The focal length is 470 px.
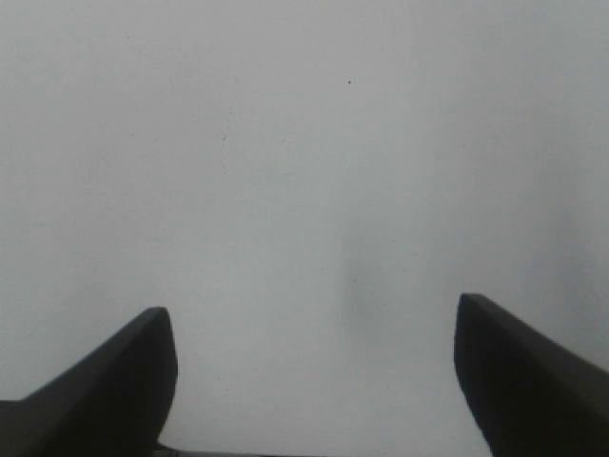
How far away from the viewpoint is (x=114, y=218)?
0.29 m

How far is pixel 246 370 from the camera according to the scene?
277 millimetres

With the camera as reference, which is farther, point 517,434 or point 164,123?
point 164,123

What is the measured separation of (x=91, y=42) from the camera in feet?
1.01

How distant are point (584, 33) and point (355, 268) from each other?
0.653ft

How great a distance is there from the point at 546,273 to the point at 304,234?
14.1cm

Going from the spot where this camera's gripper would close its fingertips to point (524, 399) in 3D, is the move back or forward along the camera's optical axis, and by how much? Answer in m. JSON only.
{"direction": "back", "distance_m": 0.026}

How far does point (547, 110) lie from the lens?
0.29m

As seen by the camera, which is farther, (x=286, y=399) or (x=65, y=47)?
(x=65, y=47)

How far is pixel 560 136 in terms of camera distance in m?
0.28

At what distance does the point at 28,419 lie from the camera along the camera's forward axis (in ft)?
0.23

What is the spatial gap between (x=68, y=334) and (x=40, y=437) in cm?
24.4

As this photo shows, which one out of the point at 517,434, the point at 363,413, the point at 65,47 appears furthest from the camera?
the point at 65,47

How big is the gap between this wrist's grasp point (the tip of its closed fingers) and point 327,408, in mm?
172

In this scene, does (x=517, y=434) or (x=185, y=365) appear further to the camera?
(x=185, y=365)

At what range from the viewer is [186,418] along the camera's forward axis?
274 millimetres

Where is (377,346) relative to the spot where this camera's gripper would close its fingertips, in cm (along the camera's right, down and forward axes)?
(3.7, 3.9, 15.9)

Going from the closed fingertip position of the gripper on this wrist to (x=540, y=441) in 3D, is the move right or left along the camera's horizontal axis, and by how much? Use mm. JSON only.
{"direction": "right", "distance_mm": 37}

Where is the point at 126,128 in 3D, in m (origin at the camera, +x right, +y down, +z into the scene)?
(-0.112, -0.052, 0.300)

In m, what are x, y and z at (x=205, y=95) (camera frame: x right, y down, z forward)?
(-0.063, -0.073, 0.300)

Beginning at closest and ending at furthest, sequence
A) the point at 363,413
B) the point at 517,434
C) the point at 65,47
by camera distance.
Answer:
the point at 517,434 → the point at 363,413 → the point at 65,47

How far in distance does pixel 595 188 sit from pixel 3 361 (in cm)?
36.1

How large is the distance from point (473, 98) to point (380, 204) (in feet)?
0.28

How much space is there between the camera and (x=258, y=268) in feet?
0.93

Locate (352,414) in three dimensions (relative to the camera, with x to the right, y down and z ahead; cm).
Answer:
(2.7, 11.5, 27.0)

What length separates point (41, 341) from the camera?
0.28m

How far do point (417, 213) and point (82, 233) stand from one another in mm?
203
